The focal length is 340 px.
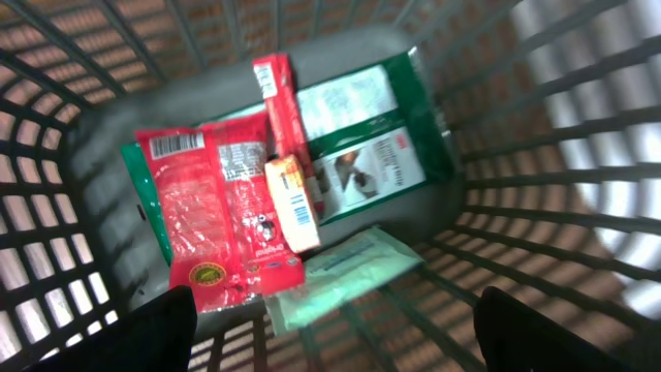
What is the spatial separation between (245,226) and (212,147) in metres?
0.072

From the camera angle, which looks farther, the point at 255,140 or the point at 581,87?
the point at 255,140

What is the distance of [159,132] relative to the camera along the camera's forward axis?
11.23 inches

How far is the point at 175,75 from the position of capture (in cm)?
29.6

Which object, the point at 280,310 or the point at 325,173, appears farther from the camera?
the point at 325,173

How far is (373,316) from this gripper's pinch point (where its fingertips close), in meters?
0.160

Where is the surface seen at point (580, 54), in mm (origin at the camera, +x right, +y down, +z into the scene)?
(161, -86, 216)

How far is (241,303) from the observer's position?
285 mm

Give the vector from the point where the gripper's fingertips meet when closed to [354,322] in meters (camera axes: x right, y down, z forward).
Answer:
(0.016, 0.064, 0.145)

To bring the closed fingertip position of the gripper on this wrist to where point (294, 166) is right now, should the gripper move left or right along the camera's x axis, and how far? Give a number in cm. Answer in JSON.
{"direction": "left", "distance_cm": 2.9}

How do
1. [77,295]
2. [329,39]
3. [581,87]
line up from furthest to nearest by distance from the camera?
[329,39]
[77,295]
[581,87]

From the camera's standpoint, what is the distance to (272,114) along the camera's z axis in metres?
0.313

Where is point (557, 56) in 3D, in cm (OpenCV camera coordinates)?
(15.5, -9.0, 23.0)

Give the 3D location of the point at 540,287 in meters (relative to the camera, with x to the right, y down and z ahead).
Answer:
(0.129, 0.063, 0.208)

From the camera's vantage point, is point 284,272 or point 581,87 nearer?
point 581,87

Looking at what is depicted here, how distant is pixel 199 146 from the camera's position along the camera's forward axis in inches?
10.91

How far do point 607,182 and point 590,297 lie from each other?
80mm

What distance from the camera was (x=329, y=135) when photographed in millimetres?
327

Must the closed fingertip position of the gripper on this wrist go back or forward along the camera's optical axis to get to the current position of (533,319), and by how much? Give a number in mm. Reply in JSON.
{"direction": "back", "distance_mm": 24}

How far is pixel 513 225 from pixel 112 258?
1.153 feet

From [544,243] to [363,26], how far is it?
0.830 feet

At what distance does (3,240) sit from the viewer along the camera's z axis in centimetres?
20.8

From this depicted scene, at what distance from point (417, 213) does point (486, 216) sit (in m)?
0.066

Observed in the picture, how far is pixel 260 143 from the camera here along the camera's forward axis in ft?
0.970

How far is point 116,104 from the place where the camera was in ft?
0.977

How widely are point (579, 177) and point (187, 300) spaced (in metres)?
0.262

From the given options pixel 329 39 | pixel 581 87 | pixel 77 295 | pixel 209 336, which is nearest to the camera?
pixel 581 87
